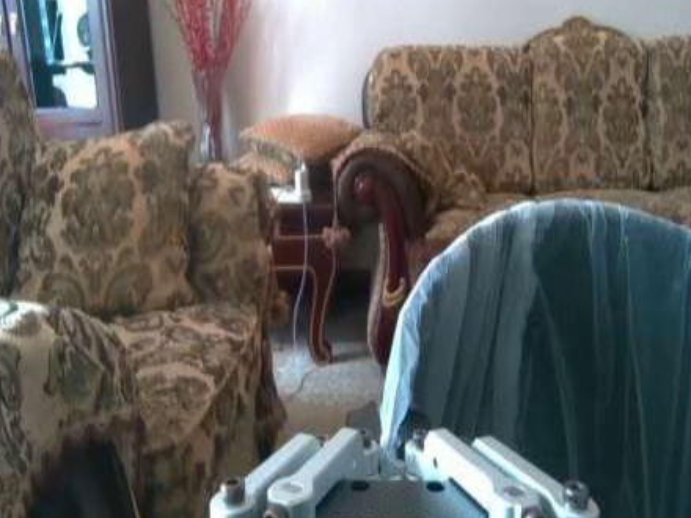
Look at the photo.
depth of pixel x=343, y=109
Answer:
The camera is 270.7 cm from pixel x=343, y=109.
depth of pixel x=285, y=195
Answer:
The camera is 196.1 cm from pixel x=285, y=195.
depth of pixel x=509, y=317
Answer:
The camera is 24.7 cm from pixel x=509, y=317.
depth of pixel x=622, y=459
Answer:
The camera is 25.3 cm from pixel x=622, y=459.
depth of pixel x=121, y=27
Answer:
The camera is 242.2 cm from pixel x=121, y=27.
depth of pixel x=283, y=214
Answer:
The camera is 197.3 cm from pixel x=283, y=214.
